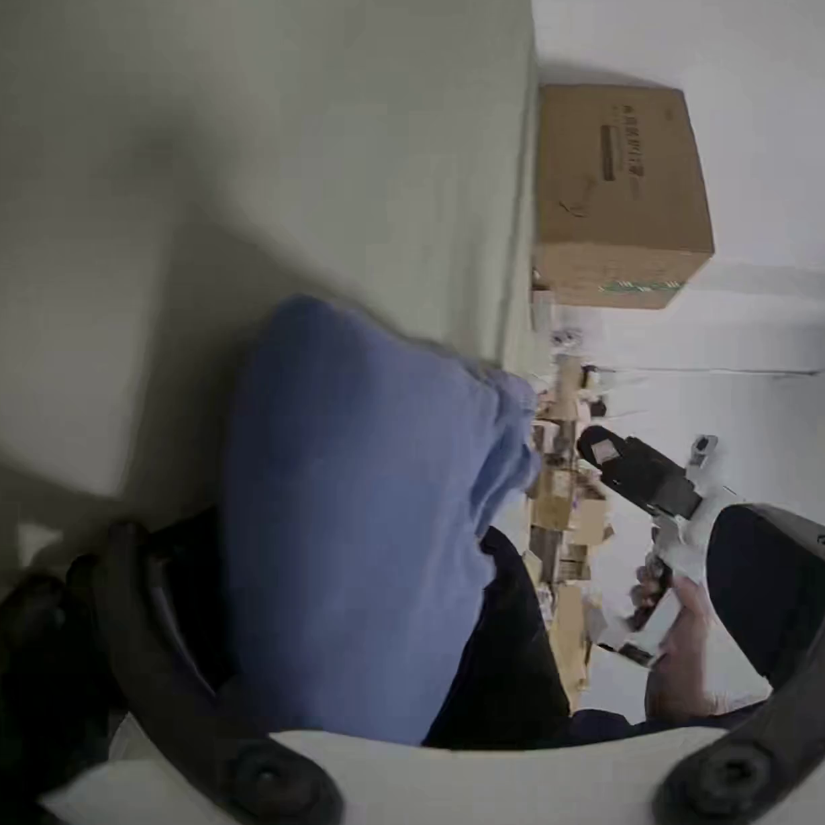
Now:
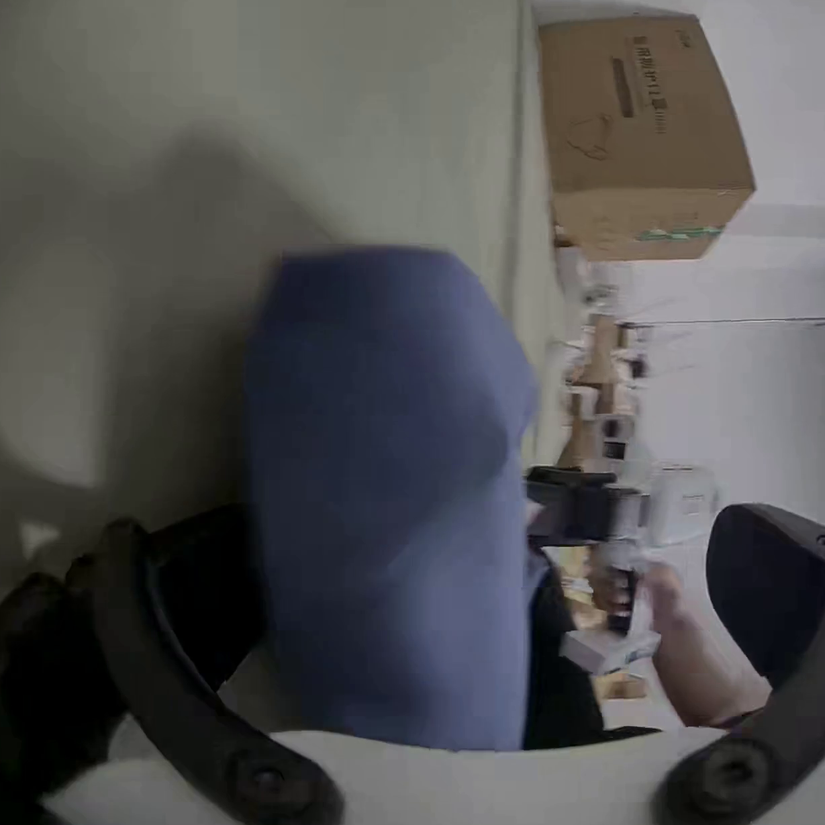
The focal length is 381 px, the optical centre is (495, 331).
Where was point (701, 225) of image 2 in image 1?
[664, 281]
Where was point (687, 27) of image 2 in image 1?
[672, 100]
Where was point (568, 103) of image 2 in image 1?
[557, 162]
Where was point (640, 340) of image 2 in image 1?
[601, 382]
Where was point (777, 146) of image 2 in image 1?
[745, 210]
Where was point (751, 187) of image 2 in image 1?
[710, 251]
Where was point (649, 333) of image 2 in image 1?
[611, 376]
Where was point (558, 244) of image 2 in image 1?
[534, 287]
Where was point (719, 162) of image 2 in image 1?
[683, 227]
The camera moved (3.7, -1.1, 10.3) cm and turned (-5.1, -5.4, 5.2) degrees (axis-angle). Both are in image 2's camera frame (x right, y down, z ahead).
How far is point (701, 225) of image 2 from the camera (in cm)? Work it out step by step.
Match in image 1: (664, 281)
Lens distortion: too large to triangulate
Depth by eye ≈ 87.7 cm
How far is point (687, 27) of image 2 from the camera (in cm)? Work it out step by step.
Match in image 1: (672, 100)
Lens distortion: too large to triangulate
Depth by eye ≈ 79.0 cm
